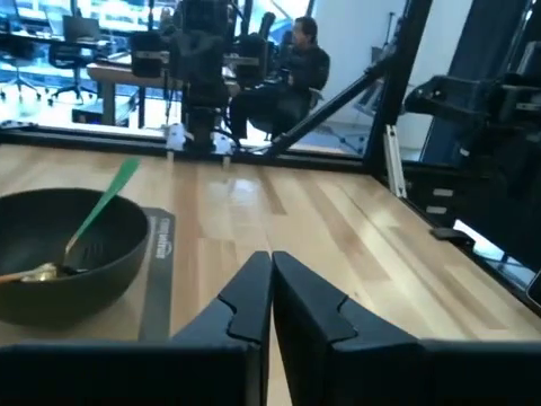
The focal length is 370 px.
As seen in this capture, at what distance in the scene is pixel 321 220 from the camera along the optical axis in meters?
0.546

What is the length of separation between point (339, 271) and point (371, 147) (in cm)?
40.0

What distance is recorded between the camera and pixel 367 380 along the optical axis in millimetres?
48

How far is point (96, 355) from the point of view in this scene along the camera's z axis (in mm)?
33

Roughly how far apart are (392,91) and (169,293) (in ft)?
1.886

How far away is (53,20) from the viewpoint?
10.992 ft

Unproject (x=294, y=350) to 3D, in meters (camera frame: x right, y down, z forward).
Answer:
(0.005, 0.033, 0.081)

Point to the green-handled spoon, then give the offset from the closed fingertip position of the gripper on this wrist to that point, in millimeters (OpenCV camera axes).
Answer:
(116,183), offset (-150, -39, 234)

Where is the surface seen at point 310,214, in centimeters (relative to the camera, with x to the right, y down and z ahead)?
(5.9, 1.8, 55.7)

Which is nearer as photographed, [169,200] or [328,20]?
[169,200]

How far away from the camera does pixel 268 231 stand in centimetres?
48.7

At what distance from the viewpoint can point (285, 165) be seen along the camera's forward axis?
0.740m

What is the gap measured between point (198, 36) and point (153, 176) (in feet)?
0.754

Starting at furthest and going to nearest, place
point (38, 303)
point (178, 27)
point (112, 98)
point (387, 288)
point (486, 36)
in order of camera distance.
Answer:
point (486, 36) → point (112, 98) → point (178, 27) → point (387, 288) → point (38, 303)

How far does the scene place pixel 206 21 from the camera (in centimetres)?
50.7

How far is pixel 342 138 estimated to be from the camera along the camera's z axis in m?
3.637

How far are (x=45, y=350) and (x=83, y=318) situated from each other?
0.890 feet

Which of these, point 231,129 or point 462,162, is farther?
point 462,162
